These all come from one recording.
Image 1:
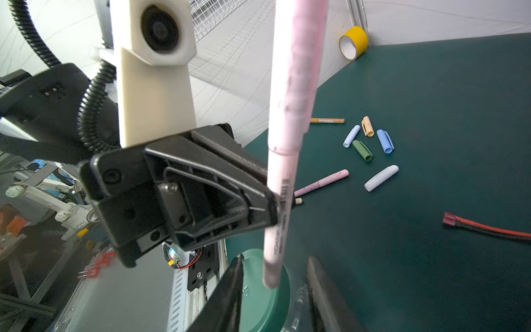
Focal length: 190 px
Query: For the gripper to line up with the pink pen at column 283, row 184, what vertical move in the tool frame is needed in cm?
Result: up by 4.5
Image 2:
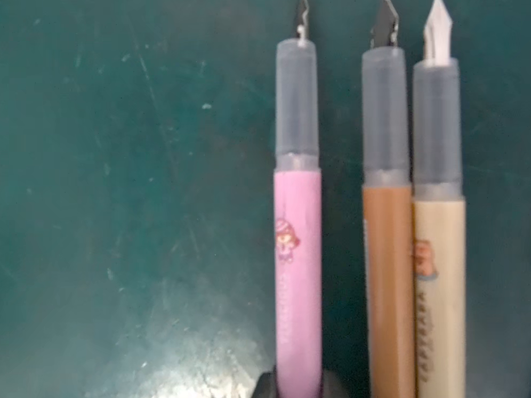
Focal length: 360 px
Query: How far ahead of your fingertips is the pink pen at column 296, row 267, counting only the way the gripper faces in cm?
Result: 0.5
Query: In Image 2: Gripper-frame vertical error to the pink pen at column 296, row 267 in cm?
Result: up by 3.4
